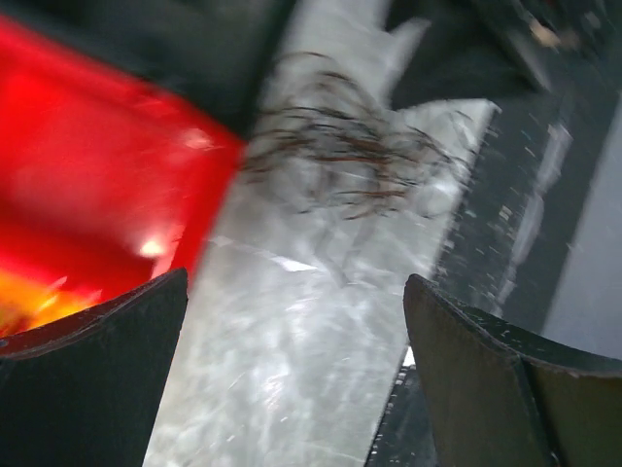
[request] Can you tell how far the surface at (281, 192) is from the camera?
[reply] I'd estimate 293 mm.
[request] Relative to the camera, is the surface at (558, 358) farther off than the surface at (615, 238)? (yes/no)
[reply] no
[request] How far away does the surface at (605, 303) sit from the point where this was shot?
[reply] Maybe 349 mm.
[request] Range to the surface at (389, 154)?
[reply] The surface at (389, 154) sits about 305 mm away.
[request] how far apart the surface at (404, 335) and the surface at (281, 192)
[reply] Straight line: 158 mm.
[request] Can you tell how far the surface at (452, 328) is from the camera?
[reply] 98 mm from the camera.
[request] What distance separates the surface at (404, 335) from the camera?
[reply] The camera is 321 mm from the surface at (404, 335).
